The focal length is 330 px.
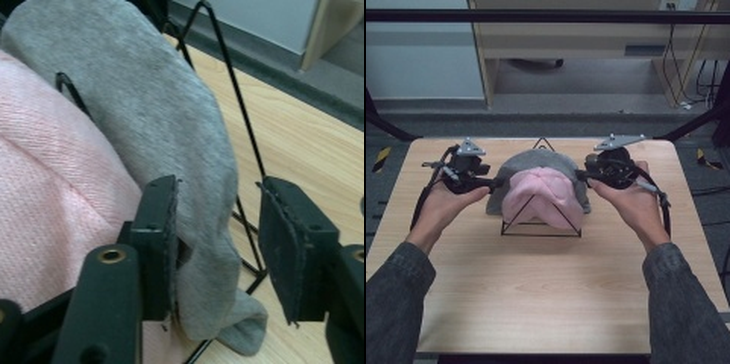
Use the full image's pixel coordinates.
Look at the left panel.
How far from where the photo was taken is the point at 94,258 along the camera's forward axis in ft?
0.226

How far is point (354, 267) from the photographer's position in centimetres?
6.5

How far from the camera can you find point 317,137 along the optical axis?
1.178ft

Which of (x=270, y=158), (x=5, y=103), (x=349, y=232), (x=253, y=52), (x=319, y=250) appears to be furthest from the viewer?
(x=253, y=52)

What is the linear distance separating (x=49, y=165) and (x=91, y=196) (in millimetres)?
16

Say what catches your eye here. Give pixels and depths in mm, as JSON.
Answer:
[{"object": "grey cloth", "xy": [160, 99], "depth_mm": 141}]

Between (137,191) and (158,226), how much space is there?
0.042 m

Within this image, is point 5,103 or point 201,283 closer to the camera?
point 5,103

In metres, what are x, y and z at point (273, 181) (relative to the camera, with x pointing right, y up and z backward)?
(0.029, 0.000, -0.104)

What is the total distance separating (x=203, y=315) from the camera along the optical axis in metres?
0.150

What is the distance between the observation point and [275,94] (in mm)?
404

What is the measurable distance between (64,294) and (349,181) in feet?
1.045

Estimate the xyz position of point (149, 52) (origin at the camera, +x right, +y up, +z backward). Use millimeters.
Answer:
(-14, 56, -143)

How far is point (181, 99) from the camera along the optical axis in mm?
129

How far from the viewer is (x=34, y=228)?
0.334ft

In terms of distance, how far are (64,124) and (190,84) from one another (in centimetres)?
5.0

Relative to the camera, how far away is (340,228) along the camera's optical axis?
0.954ft

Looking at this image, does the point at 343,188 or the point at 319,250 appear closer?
the point at 319,250
